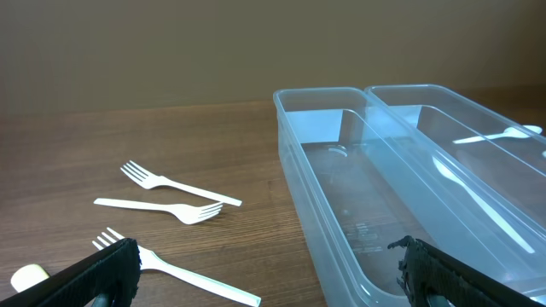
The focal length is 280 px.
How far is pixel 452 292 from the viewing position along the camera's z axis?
0.070 metres

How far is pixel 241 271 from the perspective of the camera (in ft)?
0.869

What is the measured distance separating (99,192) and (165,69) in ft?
0.920

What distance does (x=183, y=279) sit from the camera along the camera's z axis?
0.255 m

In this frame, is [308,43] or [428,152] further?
[308,43]

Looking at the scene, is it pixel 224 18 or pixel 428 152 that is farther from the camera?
pixel 224 18

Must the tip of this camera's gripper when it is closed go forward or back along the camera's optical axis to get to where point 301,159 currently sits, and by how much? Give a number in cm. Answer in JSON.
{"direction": "forward", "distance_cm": 16.1}

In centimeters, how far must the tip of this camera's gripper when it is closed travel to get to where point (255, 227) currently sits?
22.2

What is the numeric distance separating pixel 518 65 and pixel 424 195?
0.652 meters

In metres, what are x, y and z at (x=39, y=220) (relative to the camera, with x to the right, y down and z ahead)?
(-0.270, 0.076, 0.315)

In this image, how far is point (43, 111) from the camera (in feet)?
1.763

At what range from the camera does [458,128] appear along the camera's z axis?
1.289 feet

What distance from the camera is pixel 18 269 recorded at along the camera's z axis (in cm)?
26.3

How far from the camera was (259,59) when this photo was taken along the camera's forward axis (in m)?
0.561

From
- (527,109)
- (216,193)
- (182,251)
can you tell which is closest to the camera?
(182,251)

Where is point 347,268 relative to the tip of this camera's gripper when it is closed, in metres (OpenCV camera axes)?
(0.046, 0.036, 0.073)

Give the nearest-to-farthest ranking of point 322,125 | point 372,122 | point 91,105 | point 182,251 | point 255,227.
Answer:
point 182,251 → point 255,227 → point 372,122 → point 322,125 → point 91,105

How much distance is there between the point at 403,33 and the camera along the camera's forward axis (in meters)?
0.589

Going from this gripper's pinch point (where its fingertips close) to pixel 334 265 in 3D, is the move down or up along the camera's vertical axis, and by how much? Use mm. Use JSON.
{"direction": "down", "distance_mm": 47}

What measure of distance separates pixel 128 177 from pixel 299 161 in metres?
0.260

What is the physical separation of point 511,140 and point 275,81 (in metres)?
0.413

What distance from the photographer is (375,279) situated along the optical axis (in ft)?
0.848

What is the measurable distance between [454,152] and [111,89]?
0.612 m

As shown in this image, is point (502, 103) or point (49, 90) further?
point (502, 103)

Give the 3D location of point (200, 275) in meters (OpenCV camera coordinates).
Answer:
(-0.070, 0.114, 0.258)

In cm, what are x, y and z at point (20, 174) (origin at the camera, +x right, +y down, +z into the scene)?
(-35.5, 2.8, 38.4)

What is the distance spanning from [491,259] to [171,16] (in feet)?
1.834
